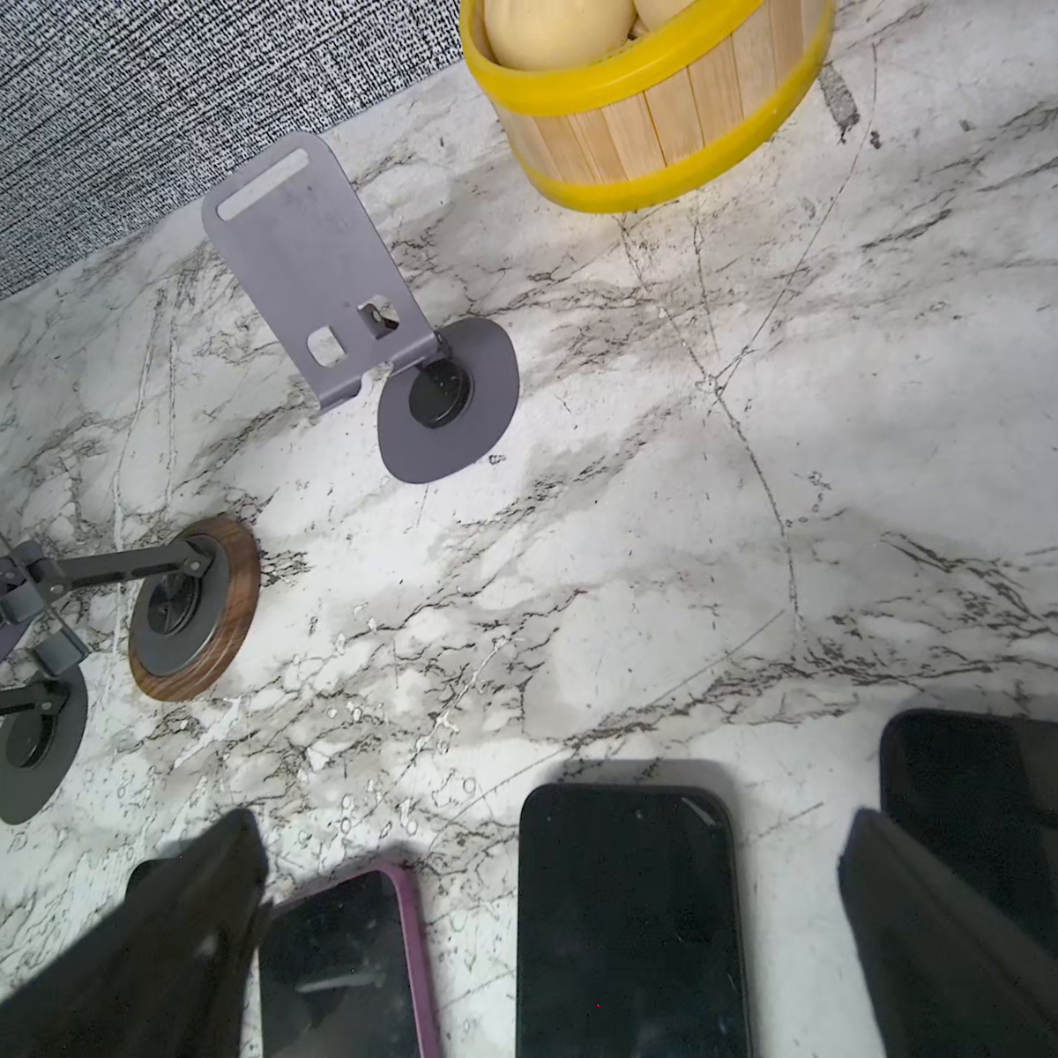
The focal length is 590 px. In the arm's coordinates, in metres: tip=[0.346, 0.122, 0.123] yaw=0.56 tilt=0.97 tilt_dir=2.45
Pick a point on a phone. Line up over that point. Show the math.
Phone: at (630, 967)
Going straight down, the gripper lands at: (703, 831)
Offset right in the image ≈ -0.026 m
Offset up in the image ≈ -0.034 m
Image right, in the arm's axes = (cos(yaw), sin(yaw)) = (cos(0.56), sin(0.56)) = (0.847, 0.531)
Image up, in the arm's axes = (-sin(yaw), cos(yaw)) = (-0.531, 0.847)
Move = offset right × image right + offset up × image up = -0.026 × (0.847, 0.531) + (-0.034) × (-0.531, 0.847) = (-0.004, -0.043) m
Target = tip + move = (0.346, 0.122) + (-0.004, -0.043) = (0.342, 0.079) m
Distance to move = √((-0.004)² + (-0.043)²) = 0.043 m
Lined up already (within 0.02 m)? 0.043 ≥ 0.02, so no
